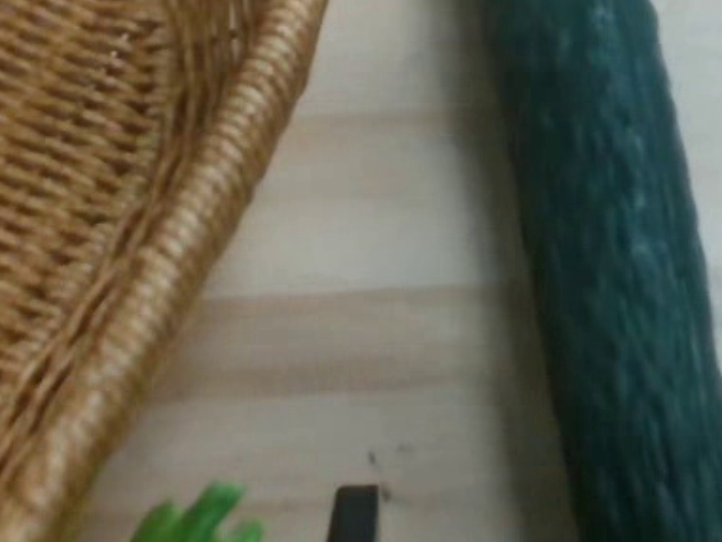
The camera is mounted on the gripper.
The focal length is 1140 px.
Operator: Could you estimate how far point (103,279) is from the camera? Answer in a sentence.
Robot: That's 26.5 cm.
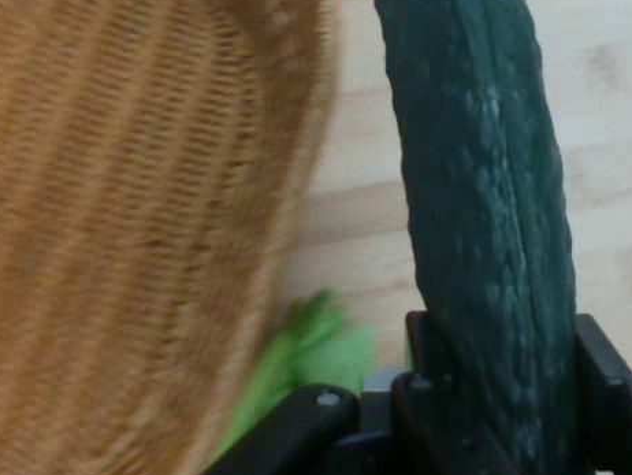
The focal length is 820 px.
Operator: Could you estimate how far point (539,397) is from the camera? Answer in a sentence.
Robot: That's 14.5 cm.
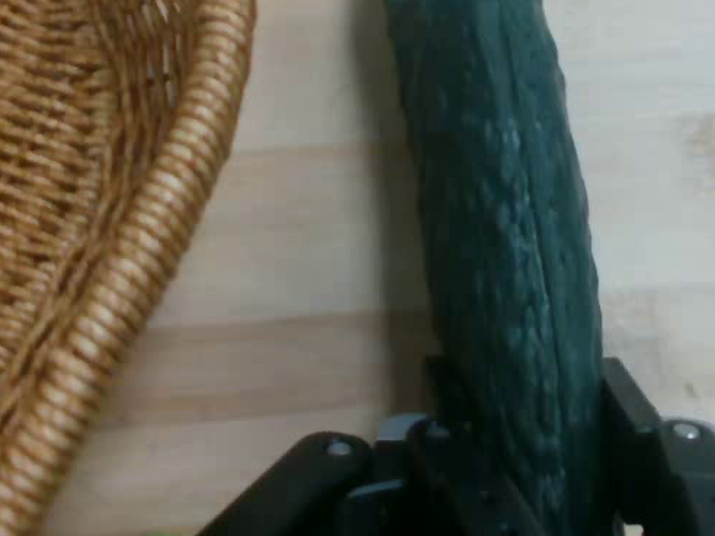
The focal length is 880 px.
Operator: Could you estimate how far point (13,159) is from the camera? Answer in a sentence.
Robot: That's 23.0 cm.
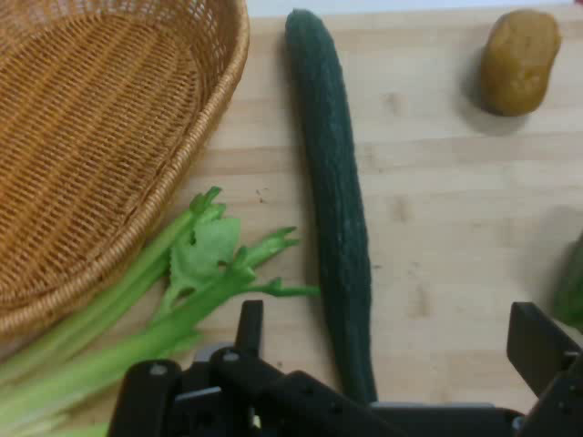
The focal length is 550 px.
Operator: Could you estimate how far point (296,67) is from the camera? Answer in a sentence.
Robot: That's 43.3 cm.
